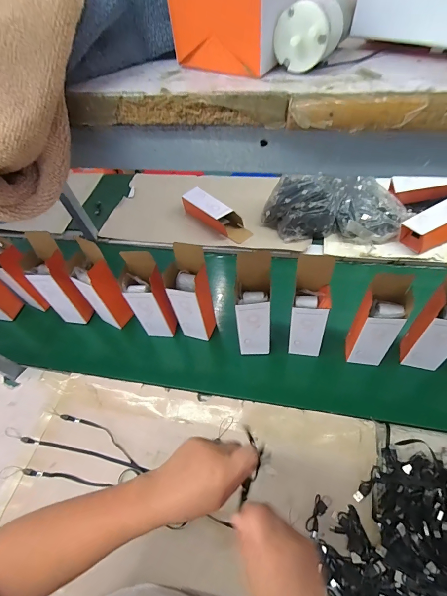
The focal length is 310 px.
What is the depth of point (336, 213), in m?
0.797
